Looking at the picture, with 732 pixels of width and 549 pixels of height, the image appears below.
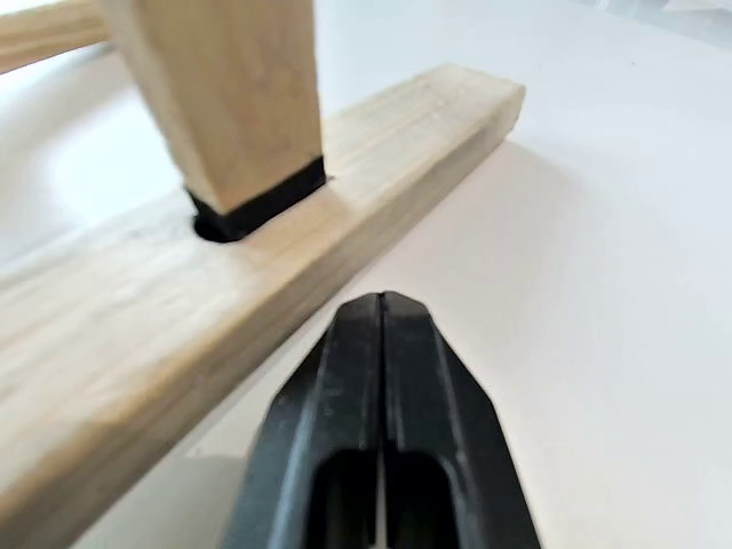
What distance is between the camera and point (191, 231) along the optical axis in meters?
0.081

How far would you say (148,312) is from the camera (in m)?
0.071

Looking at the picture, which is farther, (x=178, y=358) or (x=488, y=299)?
(x=488, y=299)

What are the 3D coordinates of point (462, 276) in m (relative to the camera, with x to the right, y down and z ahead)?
(0.026, -0.004, 0.100)

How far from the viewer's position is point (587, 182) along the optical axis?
13.0cm

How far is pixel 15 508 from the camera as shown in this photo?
60mm

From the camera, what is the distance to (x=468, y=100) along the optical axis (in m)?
0.134

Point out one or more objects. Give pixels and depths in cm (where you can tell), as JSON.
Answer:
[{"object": "leg bar", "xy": [136, 333], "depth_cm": 7.0}, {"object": "crossbar", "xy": [230, 92]}]

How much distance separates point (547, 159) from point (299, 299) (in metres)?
0.113

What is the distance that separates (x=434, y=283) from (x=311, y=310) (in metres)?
0.034

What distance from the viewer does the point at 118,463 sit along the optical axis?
71 mm

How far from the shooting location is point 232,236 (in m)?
0.080

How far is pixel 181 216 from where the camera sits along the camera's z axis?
8.3 centimetres

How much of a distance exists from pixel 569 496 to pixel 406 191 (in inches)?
3.25

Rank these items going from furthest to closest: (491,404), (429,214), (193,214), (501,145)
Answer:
(501,145) → (429,214) → (193,214) → (491,404)

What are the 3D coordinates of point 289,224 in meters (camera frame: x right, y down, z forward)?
(-0.021, -0.016, 0.087)

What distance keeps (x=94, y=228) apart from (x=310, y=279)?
50 mm

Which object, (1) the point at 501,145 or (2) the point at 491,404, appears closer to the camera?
(2) the point at 491,404
